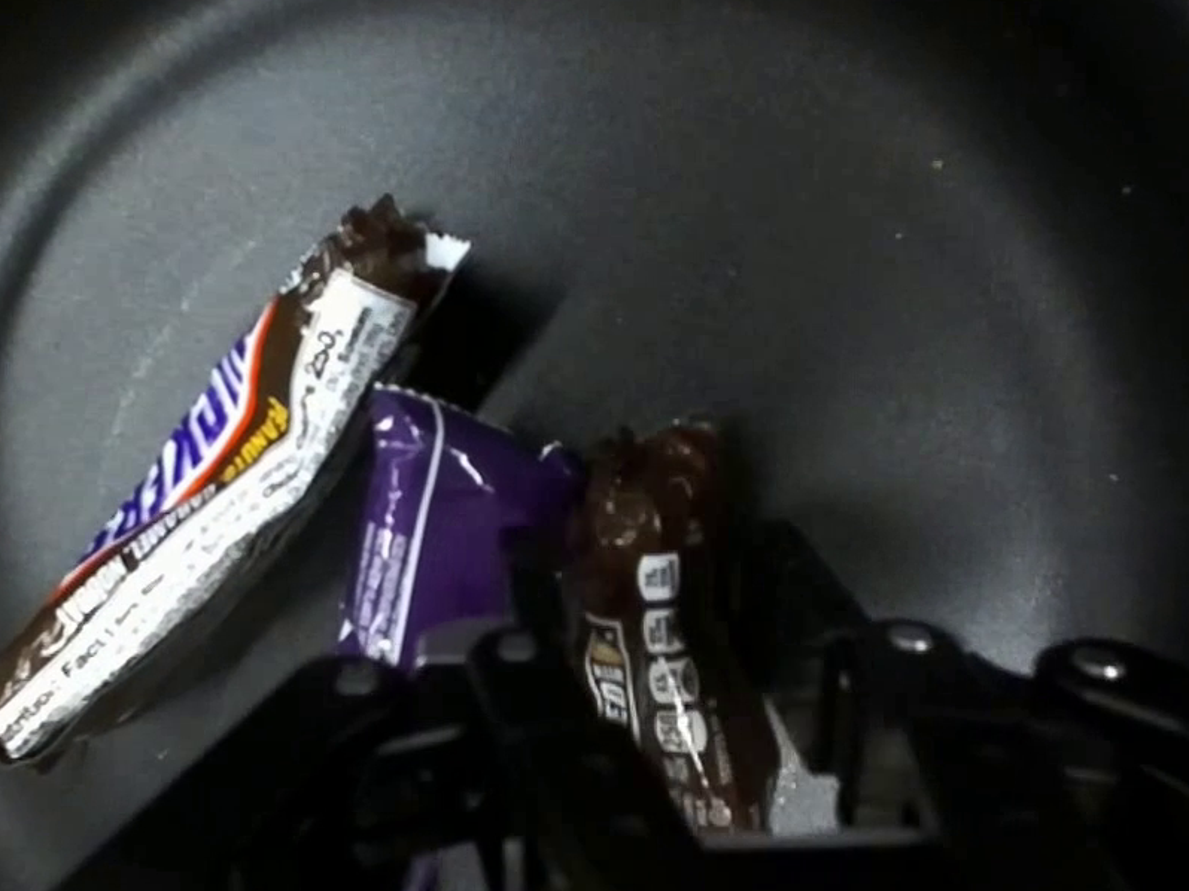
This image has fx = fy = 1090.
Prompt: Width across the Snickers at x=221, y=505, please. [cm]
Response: About 2.8 centimetres

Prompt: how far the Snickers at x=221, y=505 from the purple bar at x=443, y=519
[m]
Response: About 0.043 metres

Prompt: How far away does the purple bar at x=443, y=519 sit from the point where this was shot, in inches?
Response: About 6.8 inches

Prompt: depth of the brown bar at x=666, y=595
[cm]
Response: About 16.7 centimetres

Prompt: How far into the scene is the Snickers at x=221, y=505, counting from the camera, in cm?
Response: About 19.0 centimetres

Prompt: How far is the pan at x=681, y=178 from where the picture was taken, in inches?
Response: About 7.7 inches

